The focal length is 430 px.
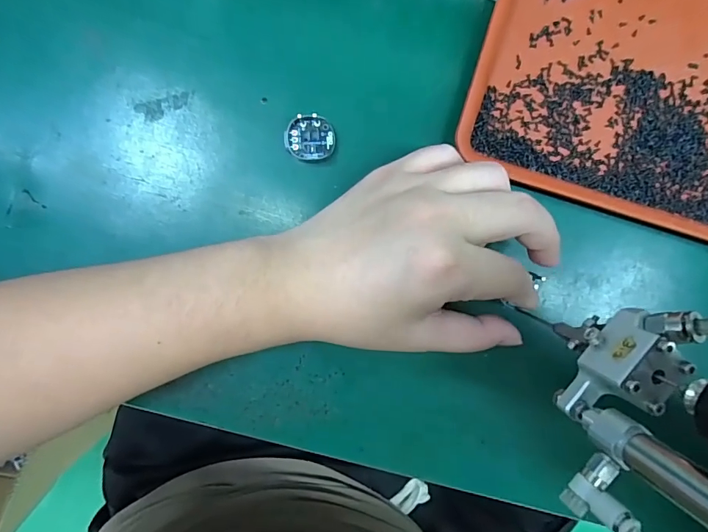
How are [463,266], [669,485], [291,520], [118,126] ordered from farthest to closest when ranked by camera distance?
[291,520]
[118,126]
[463,266]
[669,485]

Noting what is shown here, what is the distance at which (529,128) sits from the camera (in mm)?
259

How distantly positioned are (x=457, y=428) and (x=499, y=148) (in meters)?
0.177

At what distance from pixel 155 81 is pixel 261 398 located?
0.201 m

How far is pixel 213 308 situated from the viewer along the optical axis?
205 millimetres

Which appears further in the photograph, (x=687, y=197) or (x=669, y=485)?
(x=687, y=197)

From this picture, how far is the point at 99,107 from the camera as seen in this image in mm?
251

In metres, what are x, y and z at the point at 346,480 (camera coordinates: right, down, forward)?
(-0.007, 0.186, 0.372)

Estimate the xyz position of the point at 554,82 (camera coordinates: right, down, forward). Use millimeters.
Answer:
(120, -109, 257)

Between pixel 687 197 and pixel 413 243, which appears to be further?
pixel 687 197

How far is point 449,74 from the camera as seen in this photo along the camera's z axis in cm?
26.2

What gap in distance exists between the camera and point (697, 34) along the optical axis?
0.258 metres

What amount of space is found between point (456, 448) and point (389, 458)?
4.3 cm

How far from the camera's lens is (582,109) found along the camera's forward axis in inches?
10.21

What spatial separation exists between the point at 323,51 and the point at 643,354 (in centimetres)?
22.0

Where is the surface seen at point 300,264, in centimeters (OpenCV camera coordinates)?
(-2.6, -0.1, 20.8)

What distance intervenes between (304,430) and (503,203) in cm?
18.4

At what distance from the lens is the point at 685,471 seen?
0.129 m

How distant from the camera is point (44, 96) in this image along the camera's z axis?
0.247 metres

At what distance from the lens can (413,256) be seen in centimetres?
18.3

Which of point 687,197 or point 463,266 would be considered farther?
point 687,197

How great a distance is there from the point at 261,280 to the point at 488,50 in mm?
177

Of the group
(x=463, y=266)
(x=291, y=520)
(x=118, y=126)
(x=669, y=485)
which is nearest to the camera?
(x=669, y=485)
